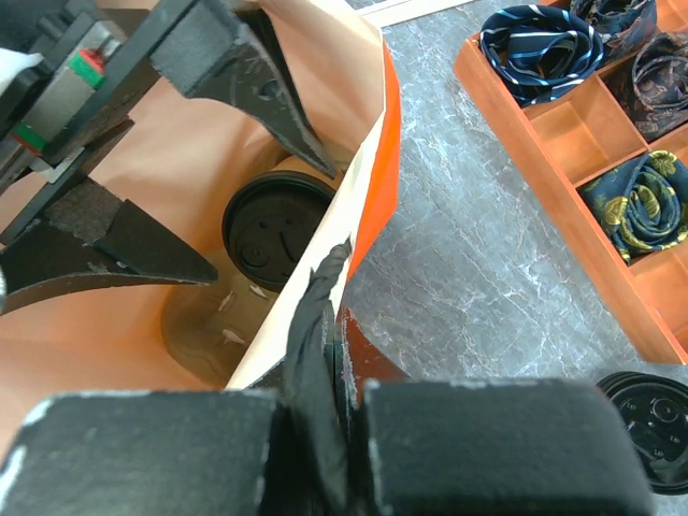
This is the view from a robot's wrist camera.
Question: How far are the spot at (505,171) and the loose black lid at pixel (648,413) from each other, in centimetres? Leave out the unit.
Answer: 24.8

Question: For the loose black lid at pixel (648,413) and the spot at (72,416), whose distance to the camera is larger?
Answer: loose black lid at pixel (648,413)

Question: Looking at this photo, what's the depth of the spot at (63,135), in centimetres? Leave out the unit.
Answer: 10.5

Question: How far back from the lens is the spot at (505,171), in centimetres? Leave out the unit.
Answer: 42.4

Question: What is the depth value of the spot at (99,342), in centimetres? Leave out the unit.
Answer: 27.1

Question: What is the distance between the camera and the spot at (588,291), in centimetres? Leave out the unit.
Answer: 40.3

Question: Less than 20 centimeters from the camera: is that where the spot at (606,380) is?
Answer: No

